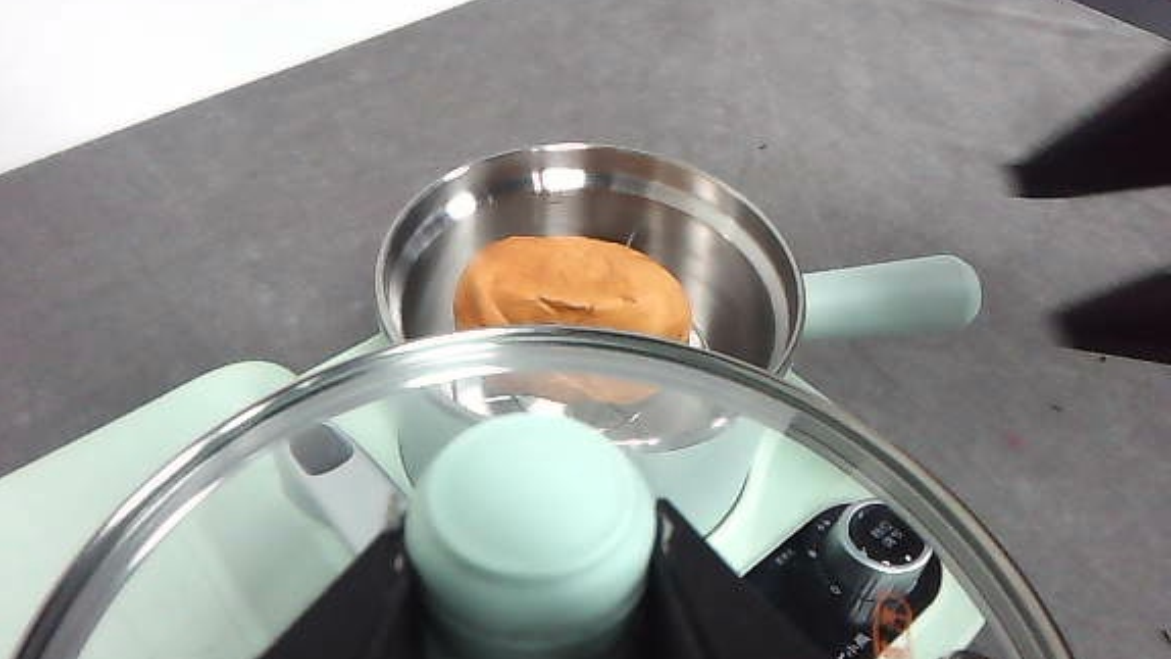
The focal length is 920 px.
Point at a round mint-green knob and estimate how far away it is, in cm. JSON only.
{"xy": [529, 527], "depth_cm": 10.8}
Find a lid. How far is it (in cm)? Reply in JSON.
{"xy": [247, 564], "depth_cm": 31.7}
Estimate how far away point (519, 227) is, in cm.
37.9
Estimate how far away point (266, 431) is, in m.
0.170
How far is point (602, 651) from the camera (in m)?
0.106
